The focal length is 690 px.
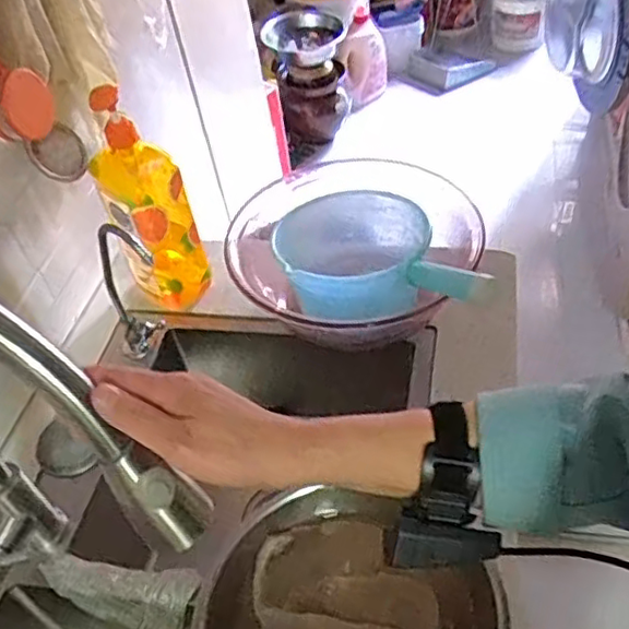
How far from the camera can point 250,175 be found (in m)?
1.961

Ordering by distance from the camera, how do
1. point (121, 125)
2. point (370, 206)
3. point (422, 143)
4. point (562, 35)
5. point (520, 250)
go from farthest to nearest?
point (422, 143), point (520, 250), point (562, 35), point (370, 206), point (121, 125)

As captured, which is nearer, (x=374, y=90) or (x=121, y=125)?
(x=121, y=125)

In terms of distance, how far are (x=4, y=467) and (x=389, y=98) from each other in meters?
1.410

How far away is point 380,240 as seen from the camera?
0.870m

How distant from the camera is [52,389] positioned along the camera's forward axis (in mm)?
416

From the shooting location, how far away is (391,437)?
1.351 feet

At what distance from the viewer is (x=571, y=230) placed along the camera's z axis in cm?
168.6

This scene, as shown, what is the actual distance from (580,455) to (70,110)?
2.331 feet

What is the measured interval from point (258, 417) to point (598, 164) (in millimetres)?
1405

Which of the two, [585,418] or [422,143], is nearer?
[585,418]

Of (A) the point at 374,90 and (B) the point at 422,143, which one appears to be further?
(B) the point at 422,143

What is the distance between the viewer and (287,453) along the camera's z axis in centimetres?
40.2

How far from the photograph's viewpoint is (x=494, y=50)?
1631mm

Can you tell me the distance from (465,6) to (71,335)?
118.4 cm

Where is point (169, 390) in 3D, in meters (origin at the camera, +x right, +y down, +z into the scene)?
(-0.086, 0.046, 0.418)

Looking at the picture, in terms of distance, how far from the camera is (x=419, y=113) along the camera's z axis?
1.847 m

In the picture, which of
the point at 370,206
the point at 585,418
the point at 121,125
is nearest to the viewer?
the point at 585,418

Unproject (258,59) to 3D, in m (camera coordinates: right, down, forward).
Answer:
(-0.131, -0.602, 1.672)

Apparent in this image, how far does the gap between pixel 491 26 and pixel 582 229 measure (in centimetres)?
52.9

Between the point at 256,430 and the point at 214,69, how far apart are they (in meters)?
1.511

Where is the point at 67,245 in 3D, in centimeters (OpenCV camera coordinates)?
(-31.3, -8.7, 90.2)

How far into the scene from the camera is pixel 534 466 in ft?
1.310
